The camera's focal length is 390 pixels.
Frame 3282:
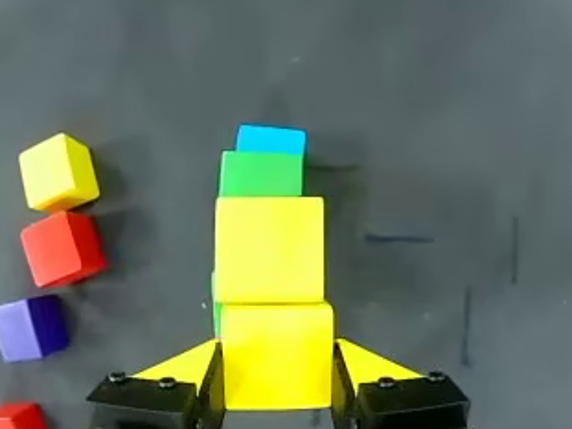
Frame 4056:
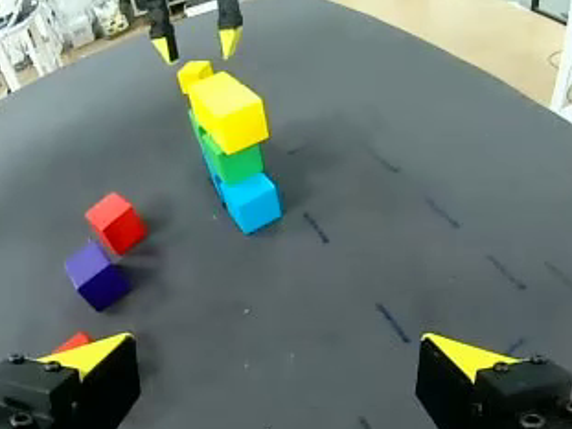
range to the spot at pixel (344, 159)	320 mm.
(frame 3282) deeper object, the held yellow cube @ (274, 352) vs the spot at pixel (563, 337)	The spot at pixel (563, 337).
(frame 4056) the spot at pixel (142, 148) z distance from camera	374 mm.
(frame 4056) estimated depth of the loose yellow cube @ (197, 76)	271 mm.
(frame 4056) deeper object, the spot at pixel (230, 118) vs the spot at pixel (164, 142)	The spot at pixel (164, 142).
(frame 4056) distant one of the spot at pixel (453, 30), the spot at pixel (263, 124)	The spot at pixel (453, 30).
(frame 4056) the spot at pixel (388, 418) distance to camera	174 mm.
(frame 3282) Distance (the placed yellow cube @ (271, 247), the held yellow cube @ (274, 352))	28 mm.
